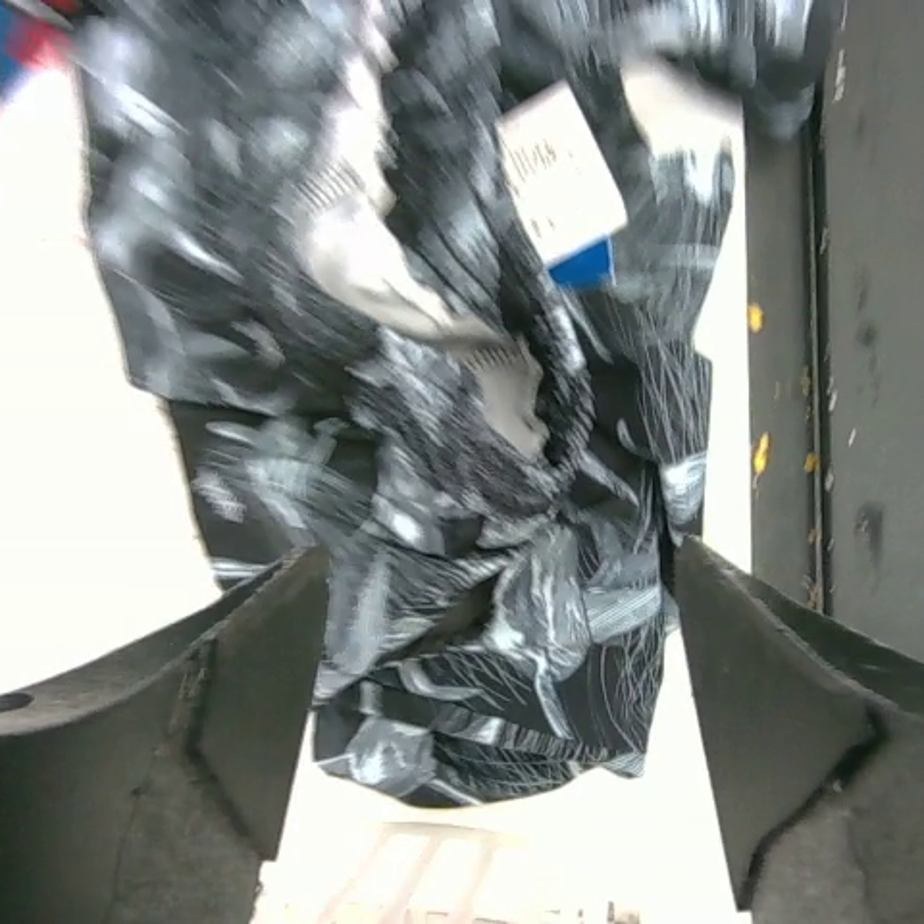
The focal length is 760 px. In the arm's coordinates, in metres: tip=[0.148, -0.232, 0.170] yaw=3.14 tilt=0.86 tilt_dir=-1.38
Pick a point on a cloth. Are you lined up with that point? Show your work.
Cloth: at (385, 385)
Spot straight below the gripper: (586, 498)
Gap right in the image: about -0.068 m
Gap up in the image: about 0.042 m
Image right, in the arm's axes = (cos(yaw), sin(yaw)) = (cos(3.14), sin(3.14)) = (-1.000, 0.002)
Image up, in the arm's axes = (-sin(yaw), cos(yaw)) = (-0.002, -1.000)
Move = gap right * image right + gap up * image up = -0.068 * (-1.000, 0.002) + 0.042 * (-0.002, -1.000) = (0.068, -0.042) m
Goal = tip + move = (0.148, -0.232) + (0.068, -0.042) = (0.216, -0.274) m
Distance to move = sqrt(0.068^2 + (-0.042)^2) = 0.080 m
Lined up (within 0.02 m)? 0.080 >= 0.02, so no
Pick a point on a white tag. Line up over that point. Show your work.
White tag: at (564, 191)
Spot straight below the gripper: (586, 498)
Gap right in the image: about -0.004 m
Gap up in the image: about 0.107 m
Image right, in the arm's axes = (cos(yaw), sin(yaw)) = (cos(3.14), sin(3.14)) = (-1.000, 0.002)
Image up, in the arm's axes = (-sin(yaw), cos(yaw)) = (-0.002, -1.000)
Move = gap right * image right + gap up * image up = -0.004 * (-1.000, 0.002) + 0.107 * (-0.002, -1.000) = (0.004, -0.107) m
Goal = tip + move = (0.148, -0.232) + (0.004, -0.107) = (0.152, -0.339) m
Distance to move = sqrt(0.004^2 + (-0.107)^2) = 0.107 m
Already lined up (within 0.02 m)? 0.107 >= 0.02, so no
